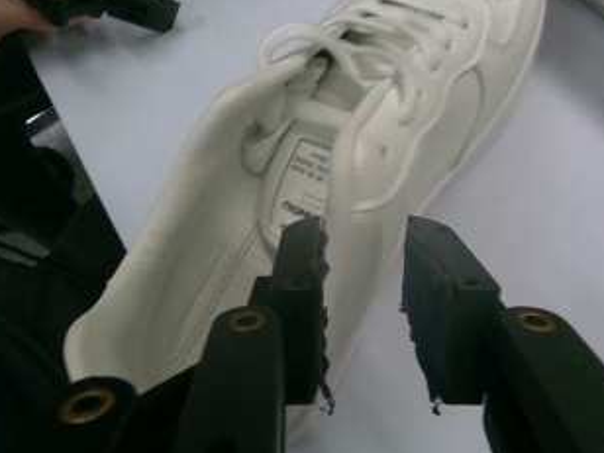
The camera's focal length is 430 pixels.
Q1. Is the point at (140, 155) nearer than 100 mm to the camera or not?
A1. nope

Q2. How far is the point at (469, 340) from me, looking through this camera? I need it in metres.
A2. approx. 0.077 m

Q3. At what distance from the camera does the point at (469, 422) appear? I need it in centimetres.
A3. approx. 17.6 cm

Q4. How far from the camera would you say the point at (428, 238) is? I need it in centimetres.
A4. approx. 9.6 cm

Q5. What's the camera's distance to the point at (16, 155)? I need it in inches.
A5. approx. 16.0 in

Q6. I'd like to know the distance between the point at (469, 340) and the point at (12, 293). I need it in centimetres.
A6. approx. 33.8 cm

